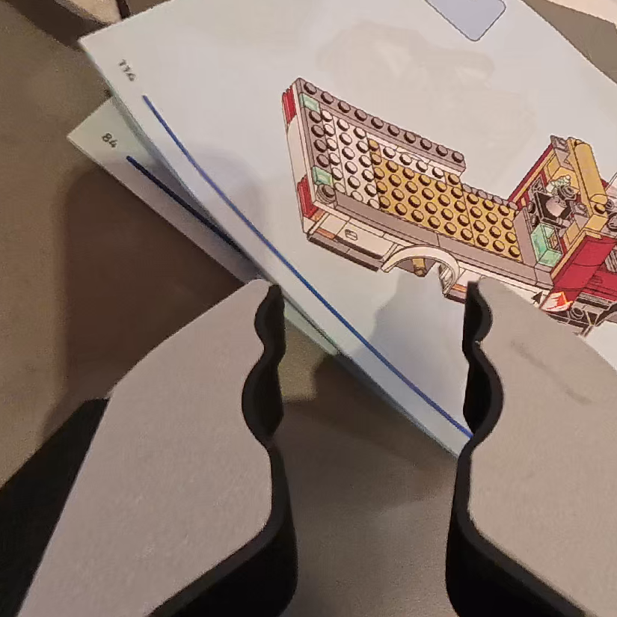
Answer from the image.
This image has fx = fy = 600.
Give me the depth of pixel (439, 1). 185 millimeters.
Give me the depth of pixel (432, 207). 171 millimeters.
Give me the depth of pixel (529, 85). 183 millimeters.
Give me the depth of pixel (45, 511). 79 millimeters.
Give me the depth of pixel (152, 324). 161 millimeters.
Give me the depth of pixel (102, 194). 166 millimeters.
